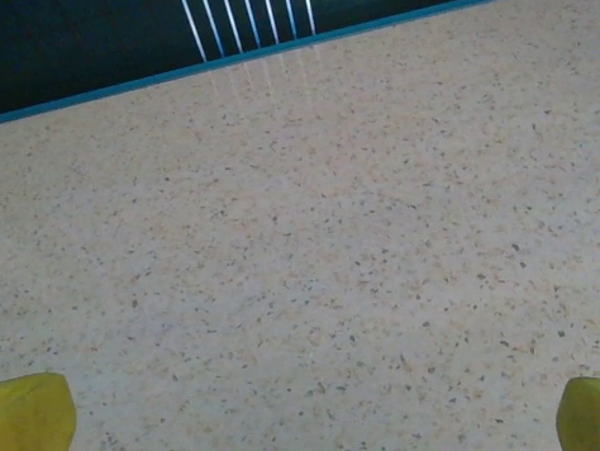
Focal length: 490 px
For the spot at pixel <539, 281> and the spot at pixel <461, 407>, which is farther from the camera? spot at pixel <539, 281>
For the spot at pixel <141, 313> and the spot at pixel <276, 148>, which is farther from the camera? spot at pixel <276, 148>
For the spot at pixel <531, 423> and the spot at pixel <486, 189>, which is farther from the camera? spot at pixel <486, 189>
